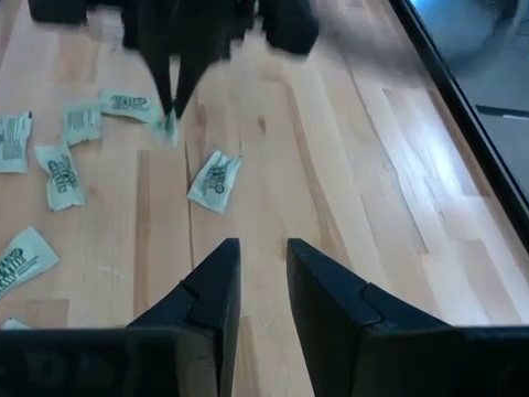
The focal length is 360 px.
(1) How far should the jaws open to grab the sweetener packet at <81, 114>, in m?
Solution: 0.032 meters
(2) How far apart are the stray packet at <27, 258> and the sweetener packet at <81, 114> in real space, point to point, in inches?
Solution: 5.6 inches
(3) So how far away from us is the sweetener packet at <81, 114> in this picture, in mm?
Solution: 330 millimeters
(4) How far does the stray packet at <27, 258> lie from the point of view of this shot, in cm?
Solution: 25.6 centimeters
